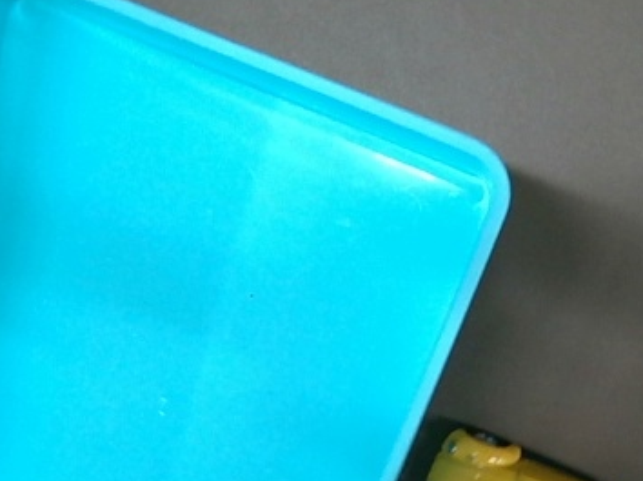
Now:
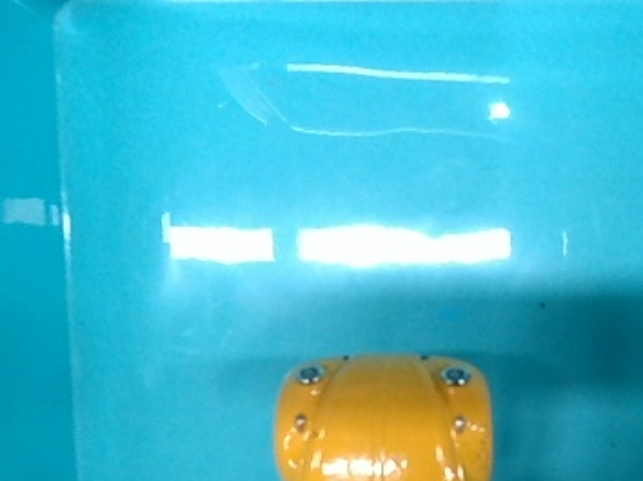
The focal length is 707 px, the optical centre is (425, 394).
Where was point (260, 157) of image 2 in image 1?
[113, 135]
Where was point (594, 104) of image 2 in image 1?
[316, 182]
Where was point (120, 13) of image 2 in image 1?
[50, 11]
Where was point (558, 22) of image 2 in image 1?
[308, 123]
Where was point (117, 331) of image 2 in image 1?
[5, 207]
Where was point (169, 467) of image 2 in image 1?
[17, 300]
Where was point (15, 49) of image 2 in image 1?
out of view
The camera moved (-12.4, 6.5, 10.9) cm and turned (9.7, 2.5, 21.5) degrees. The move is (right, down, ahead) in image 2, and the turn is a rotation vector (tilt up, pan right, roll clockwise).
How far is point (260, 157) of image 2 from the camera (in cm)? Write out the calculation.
Match in image 1: (113, 135)
Lens distortion: small
Corrected for the turn = (113, 135) rotated by (-9.7, -2.5, -21.5) degrees = (36, 391)
Shift in y = 391 - 157 = 234 px
Pixels from centre = 391 - 394 = -3 px
Depth = (focal length × move down - pixels from centre × move ahead) / shift = (707 × 6.5 - (-3) × 10.9) / 234 = (4595.5 - (-32.7)) / 234 = 4628.2 / 234 = 19.8 cm
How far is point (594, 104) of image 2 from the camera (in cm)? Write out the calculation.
Match in image 1: (316, 182)
Lens distortion: small
Corrected for the turn = (316, 182) rotated by (-9.7, -2.5, -21.5) degrees = (242, 362)
Shift in x = 242 - 594 = -352 px
Pixels from centre = 242 - 425 = -183 px
Depth = (focal length × move right - pixels from centre × move ahead) / shift = (707 × (-12.4) - (-183) × 10.9) / (-352) = (-8766.8 - (-1994.7)) / (-352) = -6772.1 / (-352) = 19.2 cm
